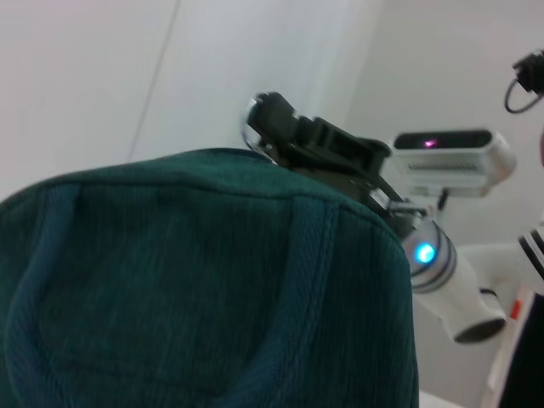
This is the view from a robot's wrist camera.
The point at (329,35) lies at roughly 1178 millimetres from the camera.
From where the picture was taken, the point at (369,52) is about 1536 millimetres away.
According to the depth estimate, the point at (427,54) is 1480 millimetres from the camera.
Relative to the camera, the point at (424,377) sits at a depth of 1481 millimetres.
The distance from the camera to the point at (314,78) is 1188 millimetres.
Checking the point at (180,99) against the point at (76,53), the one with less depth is the point at (76,53).
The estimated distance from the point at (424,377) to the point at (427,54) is 917 millimetres.
